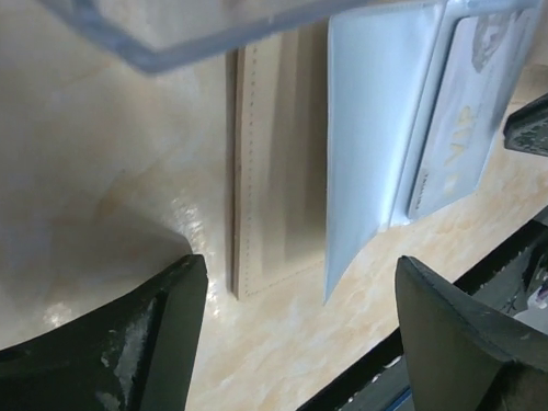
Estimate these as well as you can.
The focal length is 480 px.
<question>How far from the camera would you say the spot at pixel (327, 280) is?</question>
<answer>19.5 cm</answer>
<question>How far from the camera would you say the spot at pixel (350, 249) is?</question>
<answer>19.5 cm</answer>
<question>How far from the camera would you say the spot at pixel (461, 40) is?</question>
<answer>16.4 cm</answer>
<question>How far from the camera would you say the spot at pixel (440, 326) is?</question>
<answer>9.8 cm</answer>
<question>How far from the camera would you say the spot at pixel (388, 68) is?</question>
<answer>15.4 cm</answer>
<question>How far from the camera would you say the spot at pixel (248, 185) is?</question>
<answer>15.0 cm</answer>
